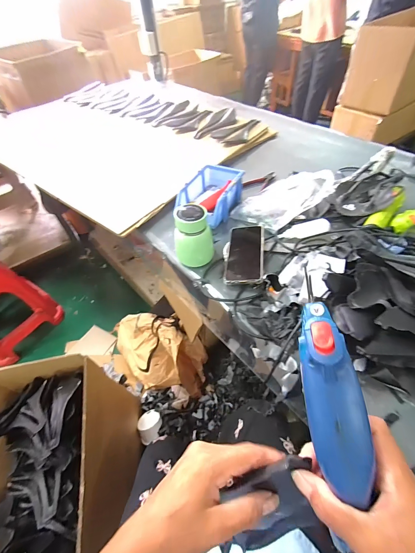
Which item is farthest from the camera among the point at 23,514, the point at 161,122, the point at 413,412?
the point at 161,122

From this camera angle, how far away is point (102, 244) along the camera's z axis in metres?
1.71

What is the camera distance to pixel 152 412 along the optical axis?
109.6 centimetres

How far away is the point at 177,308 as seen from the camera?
1.02m

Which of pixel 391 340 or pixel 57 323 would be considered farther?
pixel 57 323

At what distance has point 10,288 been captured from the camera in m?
1.29

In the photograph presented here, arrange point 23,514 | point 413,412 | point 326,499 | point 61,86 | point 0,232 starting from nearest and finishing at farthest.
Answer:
point 326,499 → point 413,412 → point 23,514 → point 61,86 → point 0,232

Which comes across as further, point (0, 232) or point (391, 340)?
point (0, 232)

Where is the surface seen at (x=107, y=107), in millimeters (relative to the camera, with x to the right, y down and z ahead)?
(-474, -798, 1223)

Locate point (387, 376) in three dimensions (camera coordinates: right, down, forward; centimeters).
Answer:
(28.1, 15.5, 40.4)

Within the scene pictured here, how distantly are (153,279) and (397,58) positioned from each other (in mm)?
1681

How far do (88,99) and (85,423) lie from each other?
146.8 cm

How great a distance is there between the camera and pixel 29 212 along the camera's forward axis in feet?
6.96

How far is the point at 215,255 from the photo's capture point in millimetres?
606

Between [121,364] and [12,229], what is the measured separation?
1.61 metres

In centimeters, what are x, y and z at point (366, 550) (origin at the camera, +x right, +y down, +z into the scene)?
(10.3, 17.8, 16.8)

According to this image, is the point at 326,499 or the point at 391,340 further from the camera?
the point at 391,340

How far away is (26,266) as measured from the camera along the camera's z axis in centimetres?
176.6

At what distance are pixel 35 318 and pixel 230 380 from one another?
1.11 m

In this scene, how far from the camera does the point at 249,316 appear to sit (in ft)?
1.58

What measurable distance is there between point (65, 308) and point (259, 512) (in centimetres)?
167.6

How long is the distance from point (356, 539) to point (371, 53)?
2.02 metres

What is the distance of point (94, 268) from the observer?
187.0 centimetres
